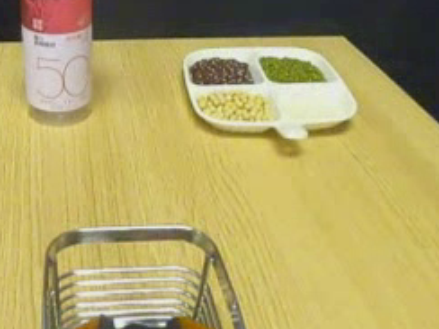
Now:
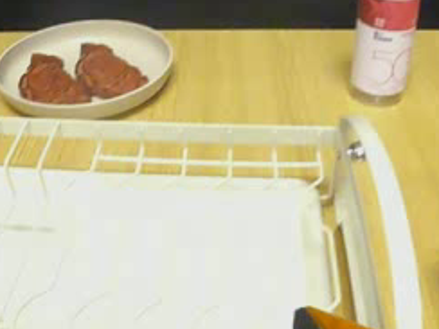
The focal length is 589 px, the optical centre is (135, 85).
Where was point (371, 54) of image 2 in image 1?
[36, 63]
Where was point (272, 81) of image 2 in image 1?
out of view
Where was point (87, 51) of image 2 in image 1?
out of view
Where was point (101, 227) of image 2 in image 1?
out of view
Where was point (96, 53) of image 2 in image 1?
out of view
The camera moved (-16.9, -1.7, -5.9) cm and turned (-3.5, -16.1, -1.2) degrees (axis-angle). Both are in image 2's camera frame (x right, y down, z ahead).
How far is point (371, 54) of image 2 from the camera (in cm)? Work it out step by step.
Match in image 1: (36, 63)
Lens distortion: too large to triangulate
Depth ~ 51.5 cm
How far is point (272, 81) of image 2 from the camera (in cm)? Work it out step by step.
Match in image 1: out of view, so can't triangulate
Depth ~ 60.6 cm
